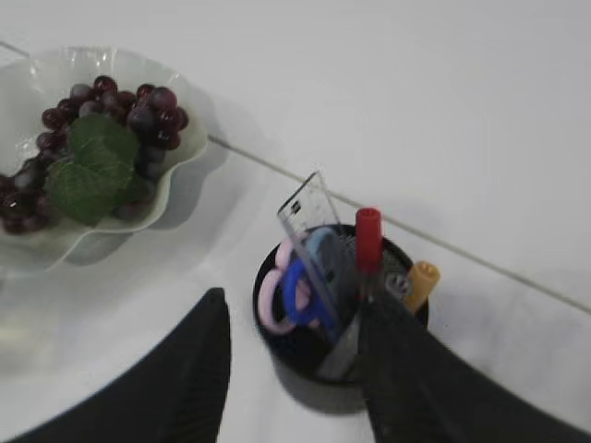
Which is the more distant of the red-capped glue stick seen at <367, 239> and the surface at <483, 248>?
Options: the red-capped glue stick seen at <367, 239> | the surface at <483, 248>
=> the surface at <483, 248>
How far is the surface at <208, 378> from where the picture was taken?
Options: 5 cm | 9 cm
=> 9 cm
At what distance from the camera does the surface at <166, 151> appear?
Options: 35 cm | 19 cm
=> 35 cm
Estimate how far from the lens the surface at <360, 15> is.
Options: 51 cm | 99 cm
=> 51 cm
